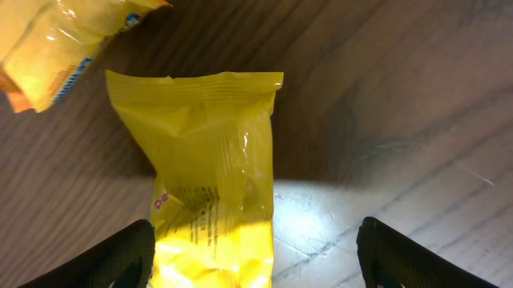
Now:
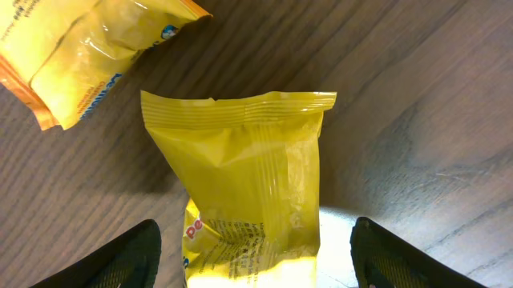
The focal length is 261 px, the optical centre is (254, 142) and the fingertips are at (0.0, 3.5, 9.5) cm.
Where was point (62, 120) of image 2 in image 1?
[35, 103]
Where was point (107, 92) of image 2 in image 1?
[78, 76]
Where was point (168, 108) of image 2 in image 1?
[131, 86]
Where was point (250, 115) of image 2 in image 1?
[206, 93]
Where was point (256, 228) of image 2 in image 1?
[212, 191]
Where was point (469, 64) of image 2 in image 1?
[397, 49]
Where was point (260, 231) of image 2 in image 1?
[215, 194]
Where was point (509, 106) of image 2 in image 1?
[432, 85]
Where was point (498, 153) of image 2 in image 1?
[427, 126]
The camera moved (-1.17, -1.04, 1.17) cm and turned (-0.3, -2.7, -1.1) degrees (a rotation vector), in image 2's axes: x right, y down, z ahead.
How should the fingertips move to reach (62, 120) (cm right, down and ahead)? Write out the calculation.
Same point in image 1: (35, 103)
Lens distortion: small
Without the rotation = (35, 103) rotated by (0.3, 2.7, 1.1) degrees = (56, 99)
Shift in y = 99 - 120 = -21 px
Pixels from centre = 99 - 142 = -43 px
Depth = (focal length * move down - pixels from centre * move ahead) / shift = (261 * (-1.04) - (-43) * 1.17) / (-21) = (-271.44 - (-50.31)) / (-21) = -221.13 / (-21) = 10.5 cm
Right of the camera = (x - centre x) * depth / focal length = (62 - 254) * 10.5 / 261 = -7.7 cm
Down from the camera = (y - centre y) * depth / focal length = (120 - 142) * 10.5 / 261 = -0.9 cm
From the fingertips = (right, down, depth) - fingertips = (-7.7, -0.9, 10.5) - (0.0, 3.5, 9.5) = (-7.7, -4.4, 1.0) cm
Is that point where the fingertips would close? no
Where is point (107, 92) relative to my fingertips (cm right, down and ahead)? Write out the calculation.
Same point in image 1: (78, 76)
Lens distortion: small
Without the rotation = (78, 76) rotated by (0.3, 2.7, 1.1) degrees = (96, 73)
Shift in y = 73 - 92 = -19 px
Pixels from centre = 73 - 142 = -69 px
Depth = (focal length * move down - pixels from centre * move ahead) / shift = (261 * (-1.04) - (-69) * 1.17) / (-19) = (-271.44 - (-80.73)) / (-19) = -190.71 / (-19) = 10.0 cm
Right of the camera = (x - centre x) * depth / focal length = (107 - 254) * 10.0 / 261 = -5.6 cm
Down from the camera = (y - centre y) * depth / focal length = (92 - 142) * 10.0 / 261 = -1.9 cm
From the fingertips = (right, down, depth) - fingertips = (-5.6, -1.9, 10.0) - (0.0, 3.5, 9.5) = (-5.6, -5.4, 0.5) cm
Is that point where the fingertips would close? no
